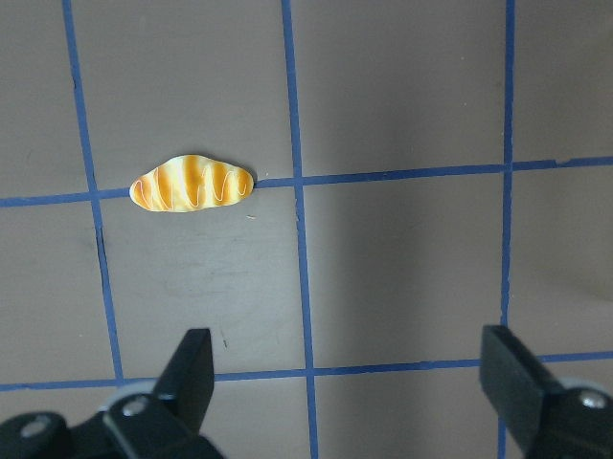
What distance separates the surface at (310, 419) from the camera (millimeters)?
approx. 570 millimeters
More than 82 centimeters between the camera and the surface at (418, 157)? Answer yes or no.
no
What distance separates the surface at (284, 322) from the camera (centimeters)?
approx. 54.7 centimeters
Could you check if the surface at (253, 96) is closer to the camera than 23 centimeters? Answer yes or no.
no
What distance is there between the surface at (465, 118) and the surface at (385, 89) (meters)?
approx. 0.095 meters
